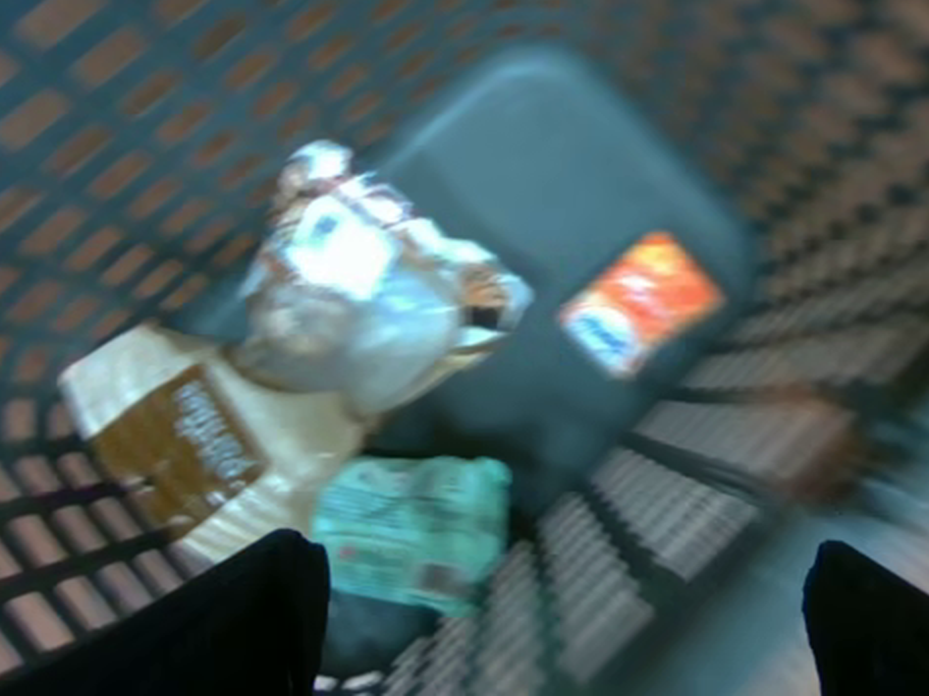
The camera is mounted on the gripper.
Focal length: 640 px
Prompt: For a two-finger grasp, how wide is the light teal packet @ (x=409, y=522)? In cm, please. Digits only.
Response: 7

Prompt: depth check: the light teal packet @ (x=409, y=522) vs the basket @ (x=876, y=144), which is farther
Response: light teal packet

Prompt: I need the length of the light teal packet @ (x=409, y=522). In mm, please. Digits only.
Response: 103

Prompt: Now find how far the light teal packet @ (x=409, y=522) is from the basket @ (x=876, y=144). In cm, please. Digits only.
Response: 28

